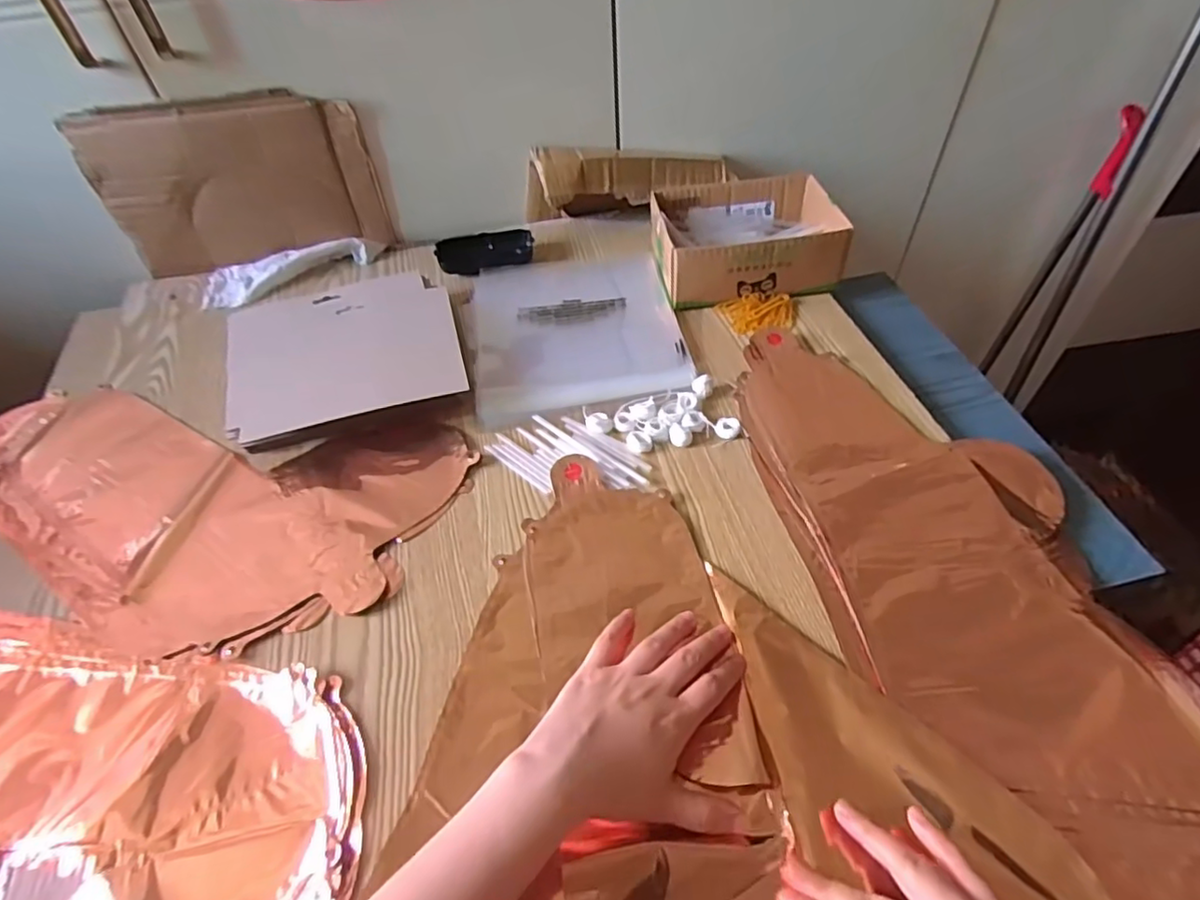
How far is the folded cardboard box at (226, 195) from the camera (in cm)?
68.1
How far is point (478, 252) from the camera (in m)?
0.727
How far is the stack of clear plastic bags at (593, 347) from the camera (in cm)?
64.1
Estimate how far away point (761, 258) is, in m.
0.636
